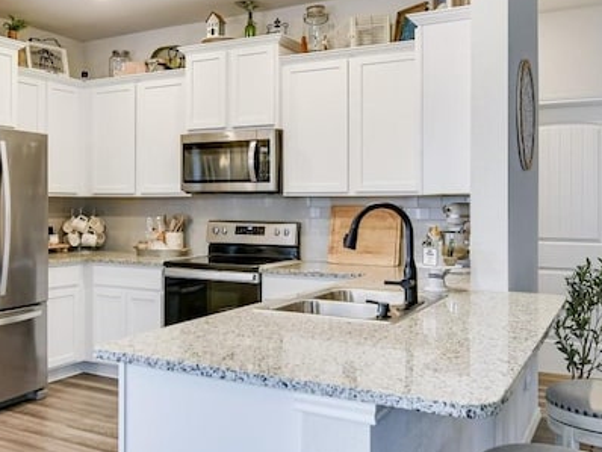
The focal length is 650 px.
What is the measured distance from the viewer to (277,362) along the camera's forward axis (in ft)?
5.07

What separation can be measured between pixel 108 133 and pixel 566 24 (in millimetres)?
3603

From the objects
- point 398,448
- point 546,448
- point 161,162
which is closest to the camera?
point 398,448

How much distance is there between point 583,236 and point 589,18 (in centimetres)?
160

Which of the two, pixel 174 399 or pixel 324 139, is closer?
pixel 174 399

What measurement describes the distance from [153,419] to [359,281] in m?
1.68

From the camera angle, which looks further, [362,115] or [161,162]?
[161,162]

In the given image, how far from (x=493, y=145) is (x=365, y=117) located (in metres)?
1.18

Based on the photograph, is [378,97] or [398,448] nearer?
[398,448]

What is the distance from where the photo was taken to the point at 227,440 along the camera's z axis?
1.60 metres

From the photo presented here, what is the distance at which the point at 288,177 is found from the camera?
14.5 ft

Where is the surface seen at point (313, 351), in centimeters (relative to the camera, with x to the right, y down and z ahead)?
(3, 32, 167)

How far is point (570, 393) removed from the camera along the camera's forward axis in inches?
94.3

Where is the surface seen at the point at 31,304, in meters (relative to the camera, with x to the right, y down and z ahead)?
(-1.75, 0.51, 4.09)

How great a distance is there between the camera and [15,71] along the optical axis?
166 inches

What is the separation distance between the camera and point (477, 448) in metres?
2.43

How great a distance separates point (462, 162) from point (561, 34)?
1938mm

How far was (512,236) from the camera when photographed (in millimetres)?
3163

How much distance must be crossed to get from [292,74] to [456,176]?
1.33 metres

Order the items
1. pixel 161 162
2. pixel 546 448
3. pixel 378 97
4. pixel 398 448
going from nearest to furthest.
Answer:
pixel 398 448
pixel 546 448
pixel 378 97
pixel 161 162

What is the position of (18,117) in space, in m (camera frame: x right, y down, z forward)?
(-2.06, -0.79, 4.52)

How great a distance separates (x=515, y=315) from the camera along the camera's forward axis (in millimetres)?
2343

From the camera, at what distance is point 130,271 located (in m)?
4.62
